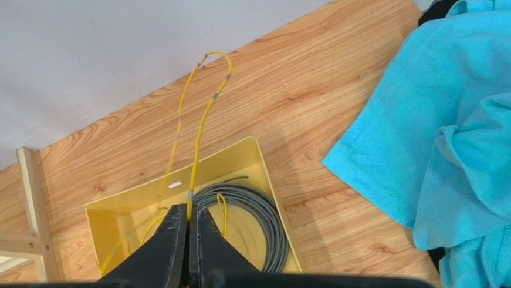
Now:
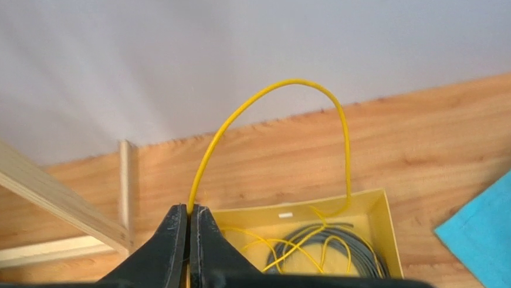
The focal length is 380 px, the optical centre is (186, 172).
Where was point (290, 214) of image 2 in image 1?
[179, 182]
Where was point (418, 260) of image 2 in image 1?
[313, 195]
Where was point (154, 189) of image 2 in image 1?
[60, 188]
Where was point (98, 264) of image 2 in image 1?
[23, 275]
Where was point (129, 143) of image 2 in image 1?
[29, 148]
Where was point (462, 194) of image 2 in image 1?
[345, 118]
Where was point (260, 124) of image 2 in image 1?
[148, 97]
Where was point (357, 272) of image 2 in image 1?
[260, 225]
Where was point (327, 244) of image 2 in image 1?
[225, 202]
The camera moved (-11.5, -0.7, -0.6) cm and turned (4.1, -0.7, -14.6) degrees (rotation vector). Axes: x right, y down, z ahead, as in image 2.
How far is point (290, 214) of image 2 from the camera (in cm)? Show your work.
Same point in image 1: (179, 182)
Lens distortion: small
Corrected for the turn = (179, 182) rotated by (-4.1, 0.7, 14.6) degrees = (178, 207)
Parallax in x = 178 - 290 = -112 px
Pixels from centre = 178 - 186 = -8 px
Depth = (focal length · move right - pixels from centre · move ahead) / parallax = (380 · (-11.5) - (-8) · (-0.6)) / (-112) = (-4370 - 4.8) / (-112) = -4374.8 / (-112) = 39.1 cm
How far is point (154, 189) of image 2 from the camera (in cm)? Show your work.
Same point in image 1: (60, 188)
Lens distortion: small
Corrected for the turn = (60, 188) rotated by (-4.1, 0.7, 14.6) degrees = (61, 183)
Parallax in x = 61 - 154 = -93 px
Pixels from centre = 61 - 186 = -125 px
Depth = (focal length · move right - pixels from centre · move ahead) / parallax = (380 · (-11.5) - (-125) · (-0.6)) / (-93) = (-4370 - 75) / (-93) = -4445 / (-93) = 47.8 cm
